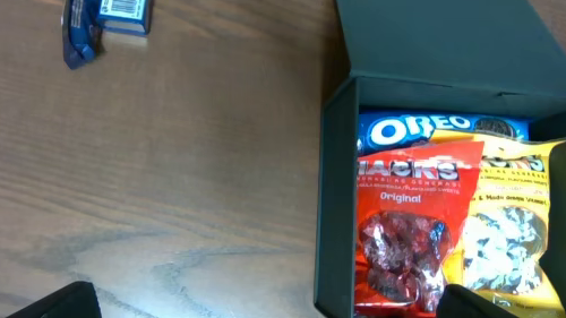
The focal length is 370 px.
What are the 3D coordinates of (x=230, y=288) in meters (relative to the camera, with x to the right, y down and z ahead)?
(-0.045, 0.110, 0.308)

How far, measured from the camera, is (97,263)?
0.959 ft

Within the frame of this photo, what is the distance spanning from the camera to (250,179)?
0.326 metres

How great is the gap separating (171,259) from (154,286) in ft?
0.085

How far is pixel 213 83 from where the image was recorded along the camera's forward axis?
334 millimetres

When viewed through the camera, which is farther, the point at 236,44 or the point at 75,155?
the point at 236,44

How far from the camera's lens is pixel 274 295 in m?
0.313

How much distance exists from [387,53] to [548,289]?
229 millimetres

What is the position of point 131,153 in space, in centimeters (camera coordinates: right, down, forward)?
(-13.1, -0.5, 31.1)

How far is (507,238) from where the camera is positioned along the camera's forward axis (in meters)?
0.300

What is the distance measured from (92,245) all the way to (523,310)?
35.5 centimetres

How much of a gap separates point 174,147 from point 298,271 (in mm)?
153

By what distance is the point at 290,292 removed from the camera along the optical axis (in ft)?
1.037

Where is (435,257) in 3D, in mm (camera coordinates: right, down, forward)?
(110, 71, 268)

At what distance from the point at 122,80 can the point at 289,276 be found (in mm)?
226

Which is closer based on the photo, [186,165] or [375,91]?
[375,91]

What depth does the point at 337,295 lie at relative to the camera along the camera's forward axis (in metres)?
0.265

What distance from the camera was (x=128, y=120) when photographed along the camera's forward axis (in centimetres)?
31.5

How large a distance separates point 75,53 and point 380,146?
263mm

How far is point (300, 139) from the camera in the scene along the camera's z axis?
340 millimetres

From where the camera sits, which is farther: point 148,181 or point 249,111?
point 249,111
